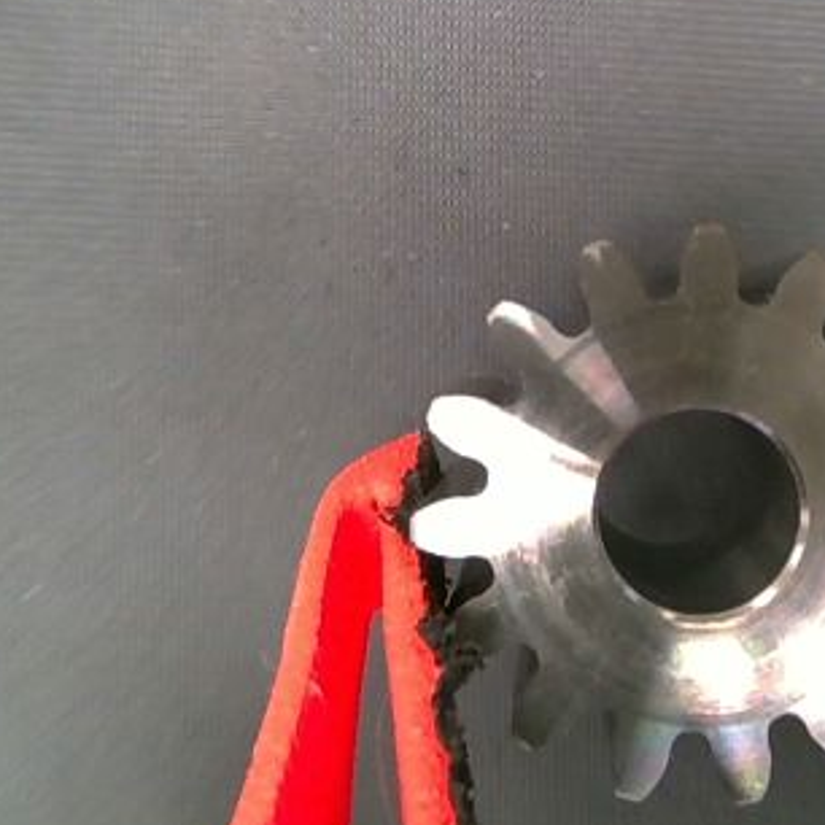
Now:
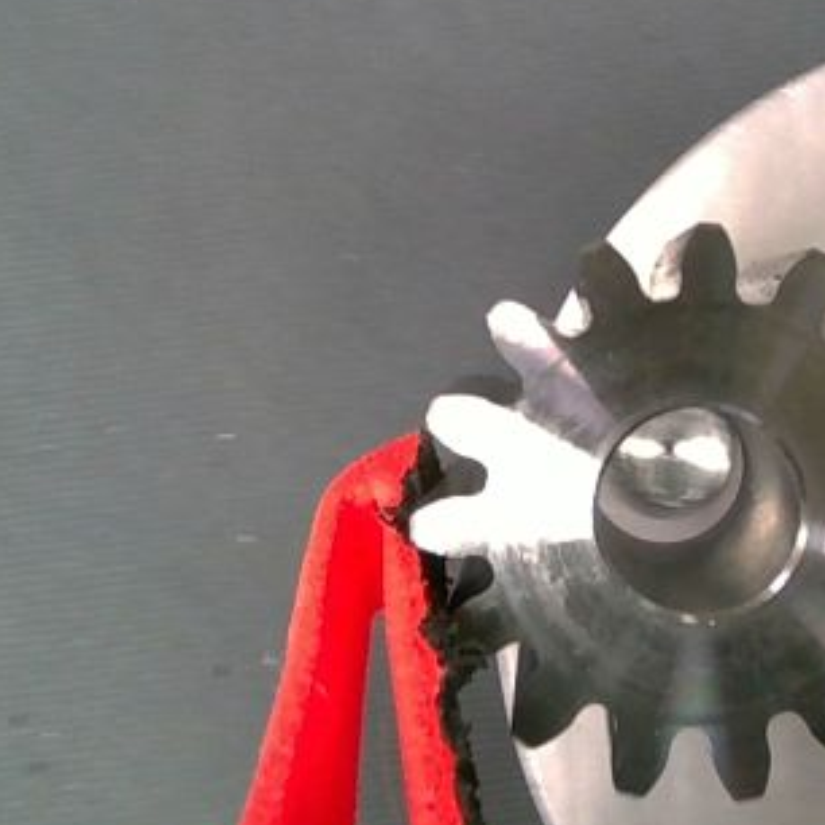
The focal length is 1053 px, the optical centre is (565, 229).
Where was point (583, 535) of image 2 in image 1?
moved
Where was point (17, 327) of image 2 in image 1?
[633, 27]
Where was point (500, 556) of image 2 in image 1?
moved
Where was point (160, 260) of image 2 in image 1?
out of view
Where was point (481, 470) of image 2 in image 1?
on the gripper
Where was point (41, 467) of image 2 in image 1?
[640, 181]
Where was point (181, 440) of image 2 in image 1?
[796, 178]
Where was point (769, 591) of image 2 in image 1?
moved
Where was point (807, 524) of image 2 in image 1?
moved
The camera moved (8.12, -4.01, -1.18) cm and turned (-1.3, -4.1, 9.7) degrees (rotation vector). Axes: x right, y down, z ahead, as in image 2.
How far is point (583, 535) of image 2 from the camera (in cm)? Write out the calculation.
In image 1: it moved, so can't triangulate
Estimated depth ≈ 7.5 cm
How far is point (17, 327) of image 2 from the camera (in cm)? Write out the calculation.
In image 1: (633, 27)
Lens distortion: small
Without the rotation = (633, 27) rotated by (1.3, 4.1, -9.7) degrees = (672, -14)
Parallax in x = 672 - 17 = 655 px
Pixels from centre = 672 - 565 = 107 px
Depth = (focal length × move right - pixels from centre × move ahead) / parallax = (1053 × 8.12 - 107 × (-1.18)) / 655 = (8550.36 - (-126.26)) / 655 = 8676.62 / 655 = 13.2 cm
